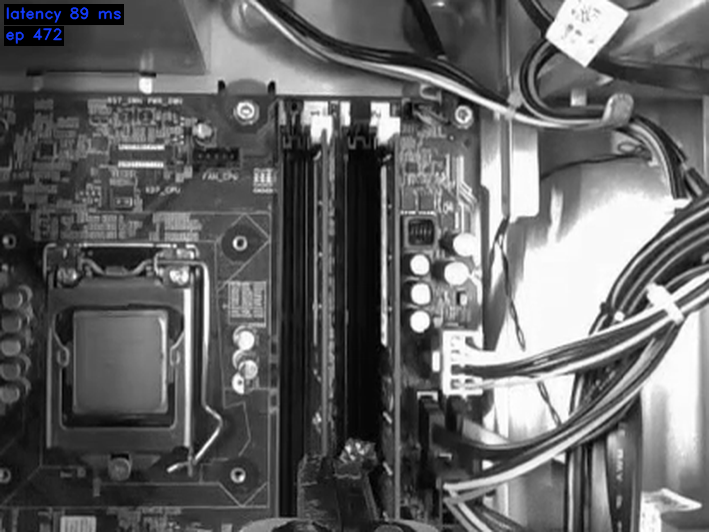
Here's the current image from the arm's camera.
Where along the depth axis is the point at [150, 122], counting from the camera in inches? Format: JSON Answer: {"answer_in": 8.6}
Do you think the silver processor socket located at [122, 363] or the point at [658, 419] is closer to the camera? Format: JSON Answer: {"answer": "silver processor socket located at [122, 363]"}
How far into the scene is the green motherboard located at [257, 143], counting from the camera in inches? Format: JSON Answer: {"answer_in": 8.7}
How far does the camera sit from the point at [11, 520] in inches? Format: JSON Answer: {"answer_in": 8.4}
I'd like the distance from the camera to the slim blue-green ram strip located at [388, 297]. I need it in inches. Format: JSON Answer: {"answer_in": 8.3}
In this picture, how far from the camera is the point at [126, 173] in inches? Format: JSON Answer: {"answer_in": 8.5}
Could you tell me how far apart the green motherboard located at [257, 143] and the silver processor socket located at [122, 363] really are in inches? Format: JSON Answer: {"answer_in": 3.3}
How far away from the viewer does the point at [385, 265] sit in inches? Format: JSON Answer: {"answer_in": 8.2}
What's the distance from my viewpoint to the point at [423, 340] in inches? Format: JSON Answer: {"answer_in": 8.8}
